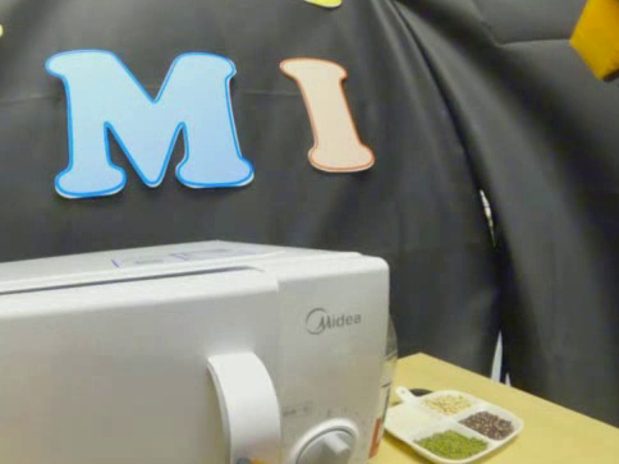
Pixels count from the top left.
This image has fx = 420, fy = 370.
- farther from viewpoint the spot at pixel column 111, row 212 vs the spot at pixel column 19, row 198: the spot at pixel column 111, row 212
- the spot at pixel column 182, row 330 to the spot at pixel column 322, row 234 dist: 66.0 cm
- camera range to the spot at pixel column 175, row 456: 15.4 cm
